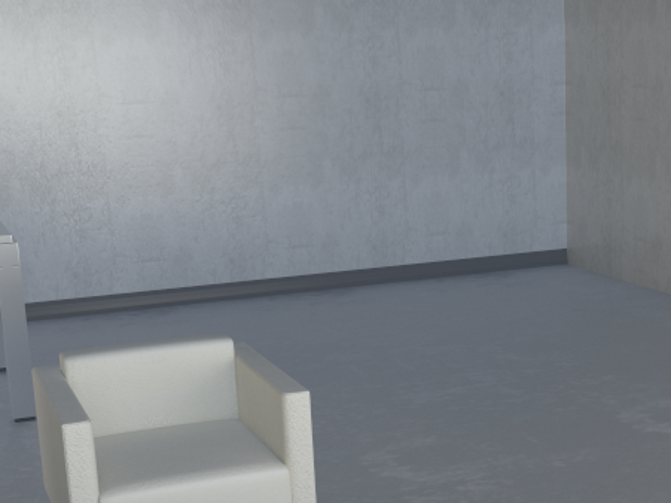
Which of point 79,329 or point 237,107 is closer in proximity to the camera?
point 79,329

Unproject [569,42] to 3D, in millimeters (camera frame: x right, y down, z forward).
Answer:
(1653, -1478, 9343)

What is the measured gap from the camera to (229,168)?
346 inches

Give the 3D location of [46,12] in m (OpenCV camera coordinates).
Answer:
(-1.72, -1.42, 8.31)

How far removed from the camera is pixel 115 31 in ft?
27.7

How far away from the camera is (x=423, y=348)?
7.18 meters

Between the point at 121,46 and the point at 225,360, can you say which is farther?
the point at 121,46

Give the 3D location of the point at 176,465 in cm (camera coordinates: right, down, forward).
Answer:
(-49, 66, 413)

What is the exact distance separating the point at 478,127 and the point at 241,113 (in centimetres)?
169

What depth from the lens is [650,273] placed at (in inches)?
336

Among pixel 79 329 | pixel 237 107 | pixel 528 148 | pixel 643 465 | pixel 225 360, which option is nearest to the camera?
pixel 225 360

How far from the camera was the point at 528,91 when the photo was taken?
937 cm

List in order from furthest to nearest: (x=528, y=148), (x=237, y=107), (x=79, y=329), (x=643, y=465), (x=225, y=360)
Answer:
(x=528, y=148)
(x=237, y=107)
(x=79, y=329)
(x=643, y=465)
(x=225, y=360)

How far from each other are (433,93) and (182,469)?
5476mm

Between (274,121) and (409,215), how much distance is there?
3.78ft

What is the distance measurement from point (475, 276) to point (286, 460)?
533 centimetres

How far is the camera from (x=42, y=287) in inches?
335

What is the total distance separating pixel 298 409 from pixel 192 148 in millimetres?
4780

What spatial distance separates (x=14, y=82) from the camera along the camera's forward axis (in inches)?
327

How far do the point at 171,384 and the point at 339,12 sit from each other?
4784 mm

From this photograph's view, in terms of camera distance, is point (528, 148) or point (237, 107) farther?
point (528, 148)

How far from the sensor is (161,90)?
858 cm

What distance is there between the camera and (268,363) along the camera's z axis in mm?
4498
